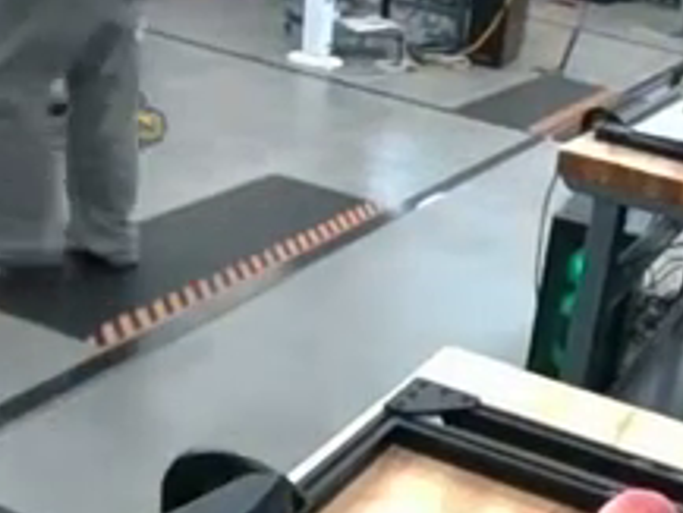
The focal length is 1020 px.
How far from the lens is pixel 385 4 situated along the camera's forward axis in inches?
244.37

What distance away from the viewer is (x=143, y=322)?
115.43 inches

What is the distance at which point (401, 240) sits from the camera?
3664 mm

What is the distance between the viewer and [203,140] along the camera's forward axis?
448.4cm

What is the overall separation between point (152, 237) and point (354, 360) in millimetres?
997

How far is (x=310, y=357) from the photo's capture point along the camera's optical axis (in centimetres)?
281.4

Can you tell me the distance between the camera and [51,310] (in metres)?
2.982

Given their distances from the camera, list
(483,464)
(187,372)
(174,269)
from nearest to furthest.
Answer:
(483,464)
(187,372)
(174,269)

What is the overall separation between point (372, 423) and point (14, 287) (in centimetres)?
243.9

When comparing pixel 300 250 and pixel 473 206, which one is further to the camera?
pixel 473 206

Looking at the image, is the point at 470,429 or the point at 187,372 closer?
the point at 470,429

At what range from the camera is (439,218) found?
12.781ft

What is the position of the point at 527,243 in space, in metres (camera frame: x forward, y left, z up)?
(3.724, -0.683, 0.049)

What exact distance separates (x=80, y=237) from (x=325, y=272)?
2.349ft

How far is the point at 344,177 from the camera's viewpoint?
4224 millimetres

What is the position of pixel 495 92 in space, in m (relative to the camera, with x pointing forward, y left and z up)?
(5.682, -0.859, 0.902)

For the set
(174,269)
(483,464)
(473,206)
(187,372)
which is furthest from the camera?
(473,206)

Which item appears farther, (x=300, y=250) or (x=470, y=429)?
(x=300, y=250)

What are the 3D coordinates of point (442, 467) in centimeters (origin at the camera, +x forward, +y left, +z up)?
(80.3, -8.0, -16.7)

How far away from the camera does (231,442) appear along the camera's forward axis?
94.96 inches

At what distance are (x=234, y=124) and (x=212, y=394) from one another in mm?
2364

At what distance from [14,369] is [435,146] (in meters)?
2.497

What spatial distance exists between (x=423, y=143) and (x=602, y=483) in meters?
4.040
